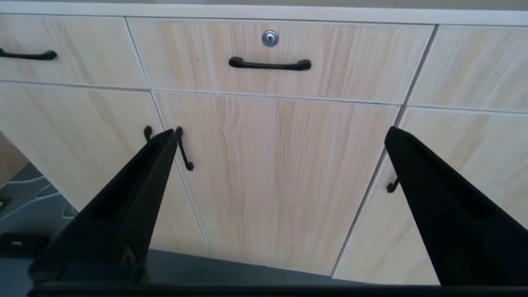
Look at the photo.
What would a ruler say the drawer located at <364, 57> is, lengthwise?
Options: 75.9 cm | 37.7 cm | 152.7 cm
37.7 cm

